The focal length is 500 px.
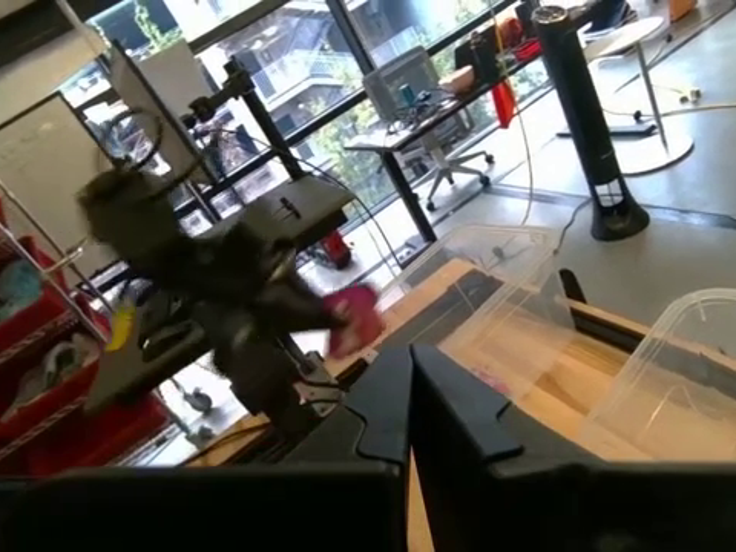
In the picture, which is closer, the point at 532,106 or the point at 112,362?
the point at 112,362

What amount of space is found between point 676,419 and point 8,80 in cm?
384.6

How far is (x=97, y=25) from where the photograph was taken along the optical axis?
3178mm

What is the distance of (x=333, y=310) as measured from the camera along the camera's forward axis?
46.3cm

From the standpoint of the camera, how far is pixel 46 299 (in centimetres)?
205.1

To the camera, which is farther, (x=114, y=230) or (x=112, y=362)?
(x=112, y=362)

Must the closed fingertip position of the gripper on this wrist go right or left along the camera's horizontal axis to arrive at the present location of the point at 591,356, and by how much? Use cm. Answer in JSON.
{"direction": "right", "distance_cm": 25.6}

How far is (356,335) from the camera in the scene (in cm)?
47.3

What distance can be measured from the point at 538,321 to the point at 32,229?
253.1 cm

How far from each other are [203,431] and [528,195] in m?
2.24

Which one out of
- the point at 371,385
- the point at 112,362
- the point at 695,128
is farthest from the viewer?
the point at 695,128

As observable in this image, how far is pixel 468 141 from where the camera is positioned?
148.64 inches

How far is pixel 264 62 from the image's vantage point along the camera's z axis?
352.9 centimetres

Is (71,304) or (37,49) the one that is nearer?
(71,304)

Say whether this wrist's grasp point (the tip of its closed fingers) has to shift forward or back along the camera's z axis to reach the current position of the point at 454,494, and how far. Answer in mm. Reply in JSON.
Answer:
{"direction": "back", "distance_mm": 37}

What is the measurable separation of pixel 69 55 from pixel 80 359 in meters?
2.12

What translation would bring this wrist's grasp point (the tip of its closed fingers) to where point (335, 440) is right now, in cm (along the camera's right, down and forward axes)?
(-1.4, 0.2, -4.6)

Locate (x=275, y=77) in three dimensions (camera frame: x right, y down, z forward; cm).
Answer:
(-66.5, -142.7, 357.7)

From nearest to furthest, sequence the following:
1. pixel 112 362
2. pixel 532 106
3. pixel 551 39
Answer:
pixel 112 362, pixel 551 39, pixel 532 106

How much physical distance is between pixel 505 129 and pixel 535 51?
2.908ft

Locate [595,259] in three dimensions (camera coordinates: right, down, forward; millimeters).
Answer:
(1006, -71, 2201)

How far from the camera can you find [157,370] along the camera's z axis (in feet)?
3.68

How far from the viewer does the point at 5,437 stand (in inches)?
81.91

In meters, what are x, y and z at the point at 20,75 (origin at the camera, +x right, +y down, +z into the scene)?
(-2.160, -1.245, 3.072)

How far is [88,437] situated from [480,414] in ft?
8.65

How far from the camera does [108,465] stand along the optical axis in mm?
2311

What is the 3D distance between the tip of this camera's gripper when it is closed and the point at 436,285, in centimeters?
70.9
